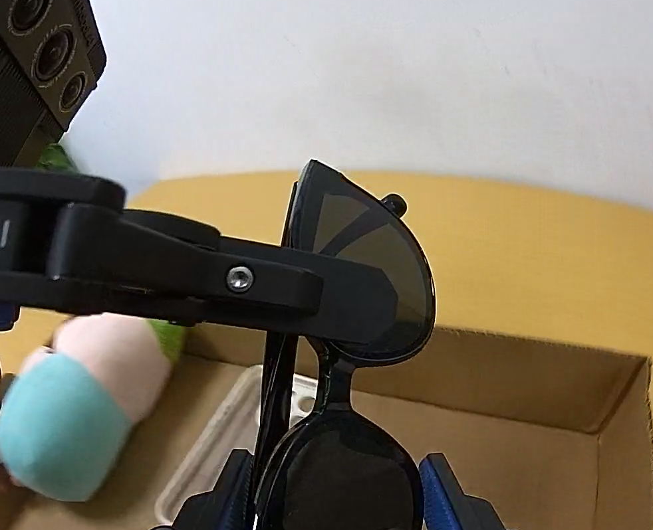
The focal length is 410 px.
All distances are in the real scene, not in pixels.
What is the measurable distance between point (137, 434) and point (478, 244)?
443mm

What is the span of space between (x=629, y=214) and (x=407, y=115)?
0.404 m

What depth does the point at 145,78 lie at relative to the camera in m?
0.801

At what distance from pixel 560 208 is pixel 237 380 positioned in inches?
20.91

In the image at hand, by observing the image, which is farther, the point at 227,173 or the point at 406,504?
the point at 227,173

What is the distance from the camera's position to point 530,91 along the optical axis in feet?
1.799

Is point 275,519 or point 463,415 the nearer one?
point 275,519

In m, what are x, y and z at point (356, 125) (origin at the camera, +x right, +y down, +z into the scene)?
(0.052, -0.253, 0.708)

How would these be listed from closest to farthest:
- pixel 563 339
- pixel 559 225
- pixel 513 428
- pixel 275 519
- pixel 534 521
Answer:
pixel 275 519 → pixel 534 521 → pixel 513 428 → pixel 563 339 → pixel 559 225

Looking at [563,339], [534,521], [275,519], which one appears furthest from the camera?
[563,339]

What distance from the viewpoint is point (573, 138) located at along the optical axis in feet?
1.818

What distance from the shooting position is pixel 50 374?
0.234 meters

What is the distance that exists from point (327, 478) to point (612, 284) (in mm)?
455

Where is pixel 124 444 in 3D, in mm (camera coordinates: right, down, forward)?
(-172, 143, 290)

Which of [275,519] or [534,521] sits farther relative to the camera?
[534,521]

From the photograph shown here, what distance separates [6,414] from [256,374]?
209 mm

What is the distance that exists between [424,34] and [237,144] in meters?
0.435

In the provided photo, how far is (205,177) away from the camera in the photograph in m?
0.905

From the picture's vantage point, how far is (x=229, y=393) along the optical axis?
31.7cm

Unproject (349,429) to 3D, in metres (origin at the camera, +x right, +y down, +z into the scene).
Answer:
(0.006, 0.044, 0.103)

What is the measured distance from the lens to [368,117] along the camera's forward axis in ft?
2.265

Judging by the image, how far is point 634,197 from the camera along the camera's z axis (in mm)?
545

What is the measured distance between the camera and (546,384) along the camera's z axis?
0.258 meters
